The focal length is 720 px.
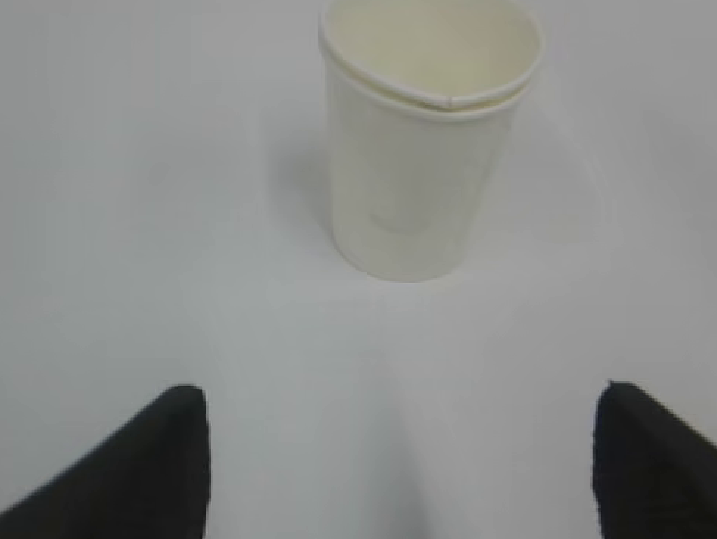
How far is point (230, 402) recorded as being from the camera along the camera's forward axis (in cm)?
22.4

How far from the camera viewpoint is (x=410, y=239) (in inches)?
9.72

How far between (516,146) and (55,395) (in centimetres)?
21.4

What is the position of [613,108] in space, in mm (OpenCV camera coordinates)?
(127, -80, 354)

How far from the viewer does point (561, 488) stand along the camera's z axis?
0.212 metres

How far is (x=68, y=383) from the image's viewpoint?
0.737 feet

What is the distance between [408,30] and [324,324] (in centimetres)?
10.5

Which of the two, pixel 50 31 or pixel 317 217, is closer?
pixel 317 217

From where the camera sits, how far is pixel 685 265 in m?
0.281

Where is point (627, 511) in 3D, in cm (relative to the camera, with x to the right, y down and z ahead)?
(3.8, 3.5, 10.3)

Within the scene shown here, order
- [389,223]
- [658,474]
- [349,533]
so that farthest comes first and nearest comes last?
[389,223], [349,533], [658,474]

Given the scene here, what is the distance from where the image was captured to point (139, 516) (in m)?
0.091

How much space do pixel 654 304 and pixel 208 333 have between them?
0.528 ft

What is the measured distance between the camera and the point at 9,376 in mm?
225

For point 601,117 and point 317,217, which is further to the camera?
point 601,117

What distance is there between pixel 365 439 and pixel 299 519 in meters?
0.031

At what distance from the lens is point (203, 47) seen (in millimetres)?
360

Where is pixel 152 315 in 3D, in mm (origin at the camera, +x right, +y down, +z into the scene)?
(-68, 15, 245)

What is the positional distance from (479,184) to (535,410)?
0.246 feet

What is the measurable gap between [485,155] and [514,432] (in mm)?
86

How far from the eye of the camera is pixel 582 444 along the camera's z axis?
22.3 centimetres

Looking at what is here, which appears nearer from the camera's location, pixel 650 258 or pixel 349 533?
pixel 349 533

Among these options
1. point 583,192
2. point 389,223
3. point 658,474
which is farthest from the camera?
point 583,192
